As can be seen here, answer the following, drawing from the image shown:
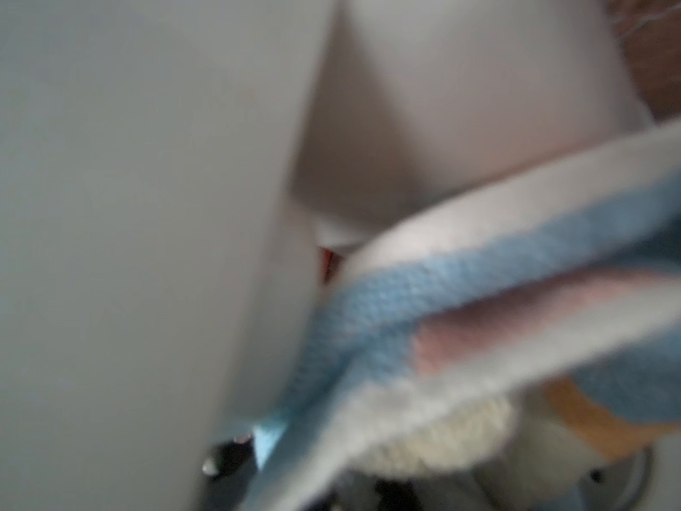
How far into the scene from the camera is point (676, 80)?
128mm

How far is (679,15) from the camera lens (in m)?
0.135

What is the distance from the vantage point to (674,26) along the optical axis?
0.445 feet

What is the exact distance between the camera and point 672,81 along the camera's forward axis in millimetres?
130

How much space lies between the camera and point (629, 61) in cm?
14.7
